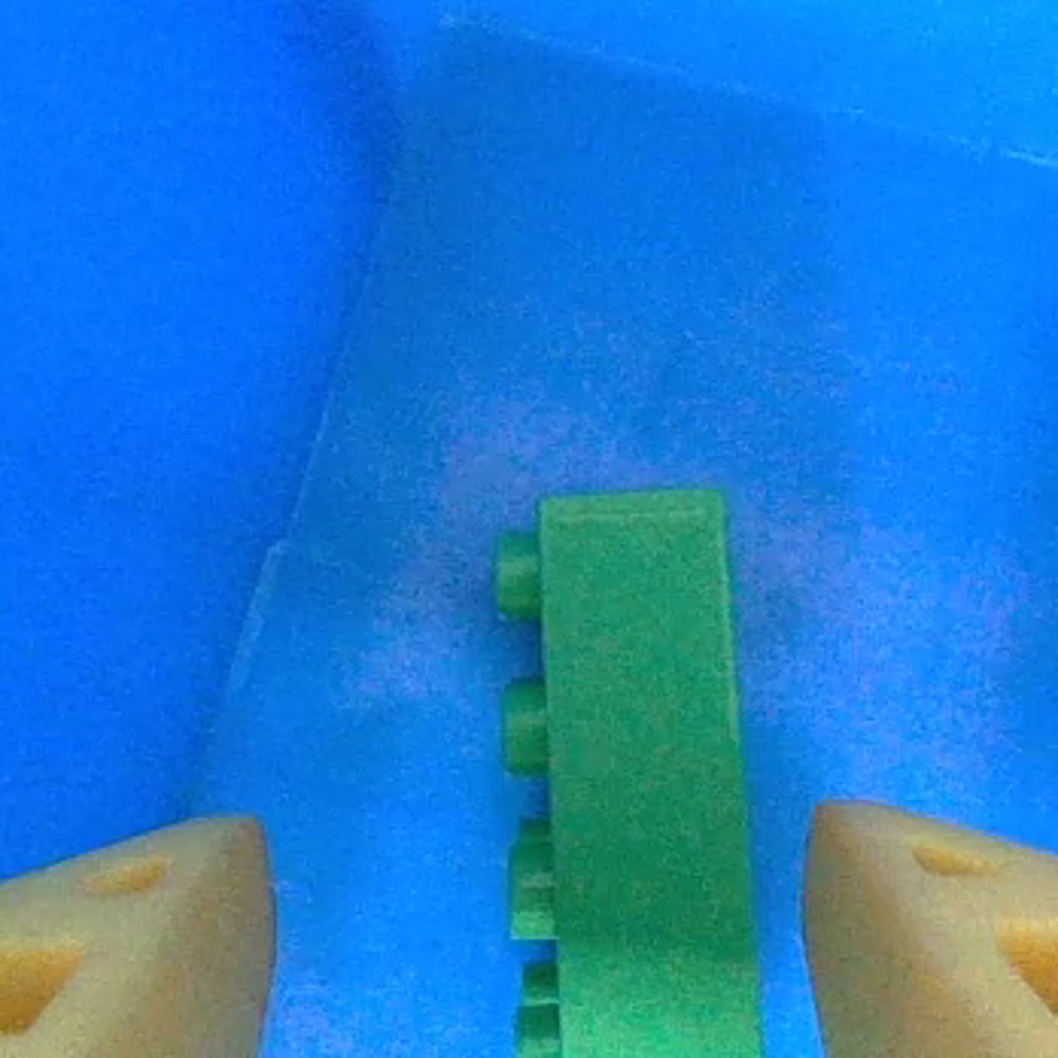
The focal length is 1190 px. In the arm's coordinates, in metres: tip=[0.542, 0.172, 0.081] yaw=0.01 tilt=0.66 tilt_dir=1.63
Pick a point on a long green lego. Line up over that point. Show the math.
Long green lego: at (639, 810)
Where the gripper would land: (547, 831)
Offset right in the picture ≈ 0.009 m
Offset up in the picture ≈ 0.002 m
Picture right, in the arm's axes = (cos(yaw), sin(yaw)) = (cos(0.01), sin(0.01)) = (1.000, 0.010)
Picture up, in the arm's axes = (-sin(yaw), cos(yaw)) = (-0.010, 1.000)
Move = offset right * picture right + offset up * picture up = 0.009 * (1.000, 0.010) + 0.002 * (-0.010, 1.000) = (0.009, 0.002) m
Goal = tip + move = (0.542, 0.172) + (0.009, 0.002) = (0.551, 0.174) m
Distance to move = sqrt(0.009^2 + 0.002^2) = 0.009 m
Already lined up (within 0.02 m)? 0.009 < 0.02, so yes
